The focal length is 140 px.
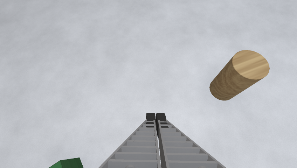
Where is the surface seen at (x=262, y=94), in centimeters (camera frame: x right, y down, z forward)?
(16.7, 1.6, 20.1)

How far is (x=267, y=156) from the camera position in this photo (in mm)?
169

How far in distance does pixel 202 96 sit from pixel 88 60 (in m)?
0.20

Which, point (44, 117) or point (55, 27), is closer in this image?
point (44, 117)

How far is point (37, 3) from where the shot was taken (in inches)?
12.61

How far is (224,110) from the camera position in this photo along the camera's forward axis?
7.69 inches

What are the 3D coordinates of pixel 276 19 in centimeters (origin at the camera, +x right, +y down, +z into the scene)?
(24.0, -12.1, 25.8)

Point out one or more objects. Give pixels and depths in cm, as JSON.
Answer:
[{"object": "cylinder", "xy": [239, 74], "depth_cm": 14.1}]

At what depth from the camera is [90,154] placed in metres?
0.18

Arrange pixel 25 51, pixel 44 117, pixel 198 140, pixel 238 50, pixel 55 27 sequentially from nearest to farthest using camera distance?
pixel 198 140 < pixel 44 117 < pixel 238 50 < pixel 25 51 < pixel 55 27

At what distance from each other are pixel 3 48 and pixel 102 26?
7.72 inches

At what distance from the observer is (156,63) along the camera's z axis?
0.23 m

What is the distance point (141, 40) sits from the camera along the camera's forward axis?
0.26m

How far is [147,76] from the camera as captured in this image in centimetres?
22.5

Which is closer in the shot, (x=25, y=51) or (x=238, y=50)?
(x=238, y=50)

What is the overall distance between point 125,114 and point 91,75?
92 mm

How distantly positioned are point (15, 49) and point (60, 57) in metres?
0.10

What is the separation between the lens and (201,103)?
0.660ft
